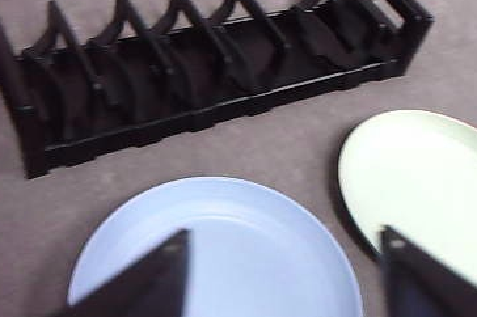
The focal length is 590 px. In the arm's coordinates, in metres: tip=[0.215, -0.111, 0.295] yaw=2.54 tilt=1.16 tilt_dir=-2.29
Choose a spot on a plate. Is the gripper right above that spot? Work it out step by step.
Plate: pixel (422, 173)
Where the gripper would land: below the image
Offset right in the image ≈ 0.201 m
Offset up in the image ≈ 0.291 m
Image right, in the arm's axes = (cos(yaw), sin(yaw)) = (cos(2.54), sin(2.54)) = (-0.824, 0.566)
Image up, in the arm's axes = (-sin(yaw), cos(yaw)) = (-0.566, -0.824)
Move = offset right · image right + offset up · image up = 0.201 · (-0.824, 0.566) + 0.291 · (-0.566, -0.824) = (-0.330, -0.126) m
New position = tip + move = (0.215, -0.111) + (-0.330, -0.126) = (-0.115, -0.237) m
Distance to move = √((-0.330)² + (-0.126)²) = 0.353 m
Lined up (within 0.02 m)? 0.353 ≥ 0.02, so no
